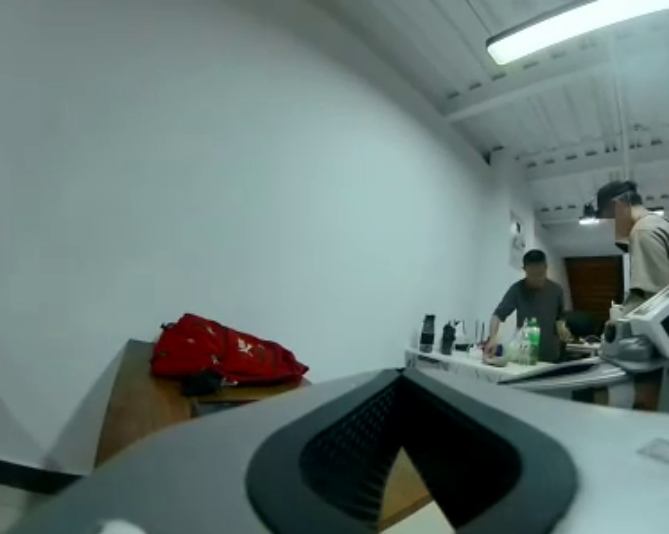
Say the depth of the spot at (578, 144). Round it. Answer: I'd say 202 centimeters.
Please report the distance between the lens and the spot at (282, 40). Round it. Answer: Approximately 120 centimeters.
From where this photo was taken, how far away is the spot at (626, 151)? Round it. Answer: Somewhere near 155 centimeters.
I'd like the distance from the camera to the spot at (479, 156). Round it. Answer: The depth is 251 centimeters.
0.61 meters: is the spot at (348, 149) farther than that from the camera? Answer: Yes.
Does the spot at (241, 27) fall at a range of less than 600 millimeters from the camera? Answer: No.
